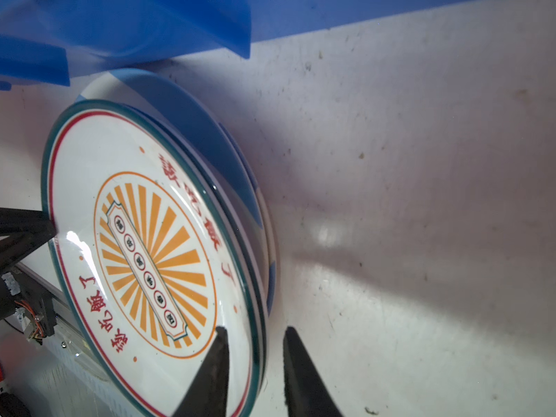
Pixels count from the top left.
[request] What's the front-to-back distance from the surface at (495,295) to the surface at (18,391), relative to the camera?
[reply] around 40.4 centimeters
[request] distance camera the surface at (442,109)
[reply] around 9.1 centimeters
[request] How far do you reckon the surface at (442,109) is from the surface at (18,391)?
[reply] around 91.8 centimeters
